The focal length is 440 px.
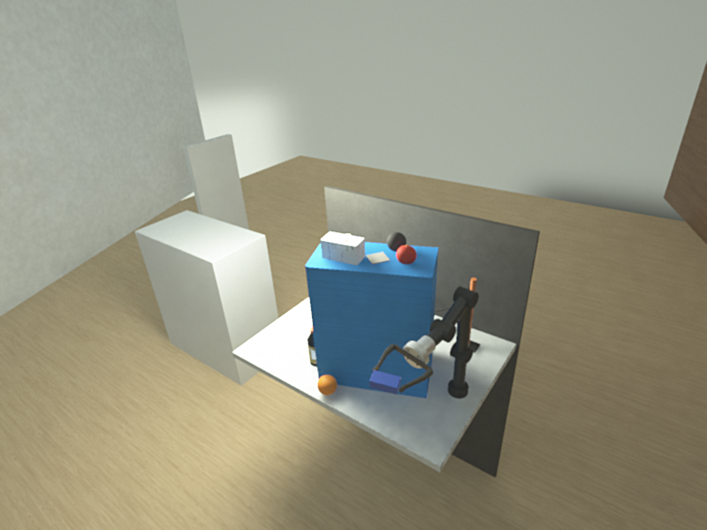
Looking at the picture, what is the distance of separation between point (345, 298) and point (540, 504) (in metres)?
1.544

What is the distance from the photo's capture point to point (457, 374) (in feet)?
5.123

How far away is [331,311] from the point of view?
1.516 meters

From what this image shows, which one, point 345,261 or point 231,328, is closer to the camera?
point 345,261

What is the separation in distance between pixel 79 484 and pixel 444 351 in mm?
2062

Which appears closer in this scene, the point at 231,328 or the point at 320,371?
the point at 320,371

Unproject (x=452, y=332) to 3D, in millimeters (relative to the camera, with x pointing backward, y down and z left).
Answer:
(-1341, 204, -301)

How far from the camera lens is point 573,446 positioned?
2405mm

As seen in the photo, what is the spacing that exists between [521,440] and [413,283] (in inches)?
62.85

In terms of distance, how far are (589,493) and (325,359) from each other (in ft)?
5.151

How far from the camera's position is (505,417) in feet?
6.733

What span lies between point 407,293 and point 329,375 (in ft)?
1.561

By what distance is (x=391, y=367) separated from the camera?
157.4 centimetres

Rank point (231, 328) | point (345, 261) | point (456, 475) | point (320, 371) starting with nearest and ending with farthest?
point (345, 261)
point (320, 371)
point (456, 475)
point (231, 328)

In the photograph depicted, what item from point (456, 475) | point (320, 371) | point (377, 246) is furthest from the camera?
point (456, 475)

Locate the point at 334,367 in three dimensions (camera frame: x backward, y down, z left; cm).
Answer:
(-164.4, 37.8, 7.0)

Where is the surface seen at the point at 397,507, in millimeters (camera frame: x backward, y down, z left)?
(-2157, 1180, -213)

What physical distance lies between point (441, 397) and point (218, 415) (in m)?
1.648

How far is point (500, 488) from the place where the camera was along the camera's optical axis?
2219mm

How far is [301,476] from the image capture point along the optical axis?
2.326 meters

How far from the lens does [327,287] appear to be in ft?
4.824

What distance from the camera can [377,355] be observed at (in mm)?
1563
